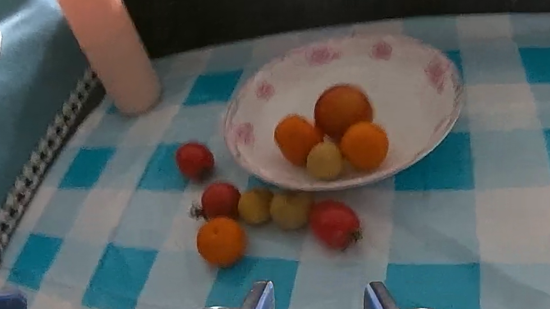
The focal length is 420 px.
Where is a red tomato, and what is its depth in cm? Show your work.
Location: (335, 225)
Edges: (308, 221), (360, 229)
Apparent size = sqrt((360 - 308)**2 + (229 - 221)**2) = 53 px
True size ~ 3.3 cm
Distance = focal length * true size / apparent size = 420 * 3.3 / 53 = 26.2 cm
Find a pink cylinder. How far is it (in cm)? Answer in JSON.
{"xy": [105, 32], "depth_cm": 35.0}
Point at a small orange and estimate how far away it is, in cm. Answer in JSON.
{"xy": [221, 240], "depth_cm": 26.2}
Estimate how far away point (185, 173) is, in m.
0.33
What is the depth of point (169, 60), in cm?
49.7
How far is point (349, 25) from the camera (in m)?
0.43
